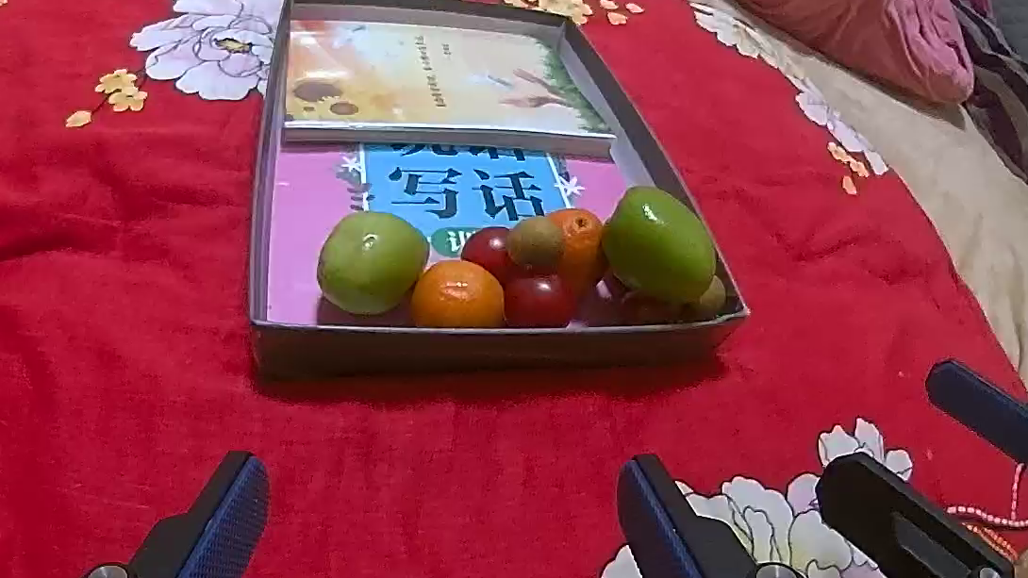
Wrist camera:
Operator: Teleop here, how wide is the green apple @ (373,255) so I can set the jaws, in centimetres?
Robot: About 3.9 centimetres across.
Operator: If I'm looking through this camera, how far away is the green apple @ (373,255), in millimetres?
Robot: 226 millimetres from the camera.
